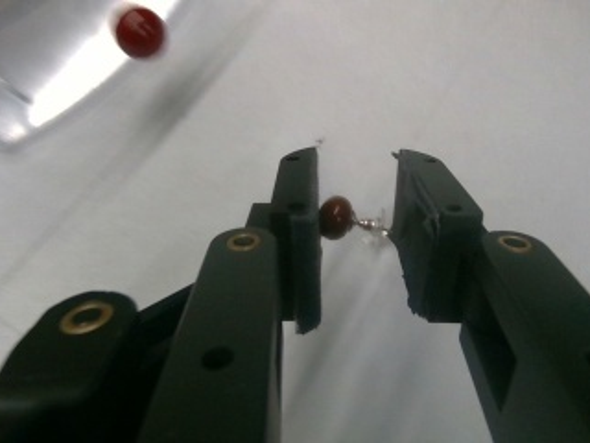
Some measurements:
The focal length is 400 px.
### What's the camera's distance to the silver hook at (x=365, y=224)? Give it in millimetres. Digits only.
144

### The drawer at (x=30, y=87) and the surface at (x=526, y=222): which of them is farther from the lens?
drawer at (x=30, y=87)

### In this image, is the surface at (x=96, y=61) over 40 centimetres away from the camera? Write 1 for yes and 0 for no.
0

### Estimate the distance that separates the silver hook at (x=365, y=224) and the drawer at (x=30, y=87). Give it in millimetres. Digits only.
144

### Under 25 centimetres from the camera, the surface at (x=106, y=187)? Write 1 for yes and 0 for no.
1

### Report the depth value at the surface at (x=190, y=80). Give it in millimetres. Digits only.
168

